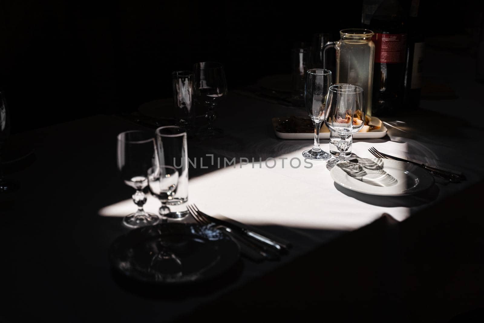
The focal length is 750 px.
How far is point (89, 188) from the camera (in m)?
1.433
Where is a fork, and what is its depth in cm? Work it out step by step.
Location: (238, 239)
Endpoints: (187, 207), (278, 259)
Apparent size = sqrt((278 - 187)**2 + (259 - 207)**2) = 105 px
Actual size ~ 16.9 cm
Distance from the camera = focal length * actual size / apparent size = 750 * 16.9 / 105 = 120.7 cm
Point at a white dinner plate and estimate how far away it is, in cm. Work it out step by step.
Location: (392, 169)
Endpoints: (333, 179), (433, 179)
Apparent size = 433 - 333 = 100 px
Actual size ~ 18.8 cm
Distance from the camera = focal length * actual size / apparent size = 750 * 18.8 / 100 = 141.0 cm
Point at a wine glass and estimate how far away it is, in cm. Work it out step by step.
Location: (137, 172)
Endpoints: (134, 130), (141, 226)
Apparent size = sqrt((141 - 134)**2 + (226 - 130)**2) = 96 px
Actual size ~ 15.7 cm
Distance from the camera = focal length * actual size / apparent size = 750 * 15.7 / 96 = 122.7 cm
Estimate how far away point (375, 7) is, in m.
1.838
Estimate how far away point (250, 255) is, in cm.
117.6
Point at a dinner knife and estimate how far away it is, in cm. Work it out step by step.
Location: (250, 234)
Endpoints: (199, 211), (288, 249)
Apparent size = sqrt((288 - 199)**2 + (249 - 211)**2) = 97 px
Actual size ~ 15.7 cm
Distance from the camera = focal length * actual size / apparent size = 750 * 15.7 / 97 = 121.4 cm
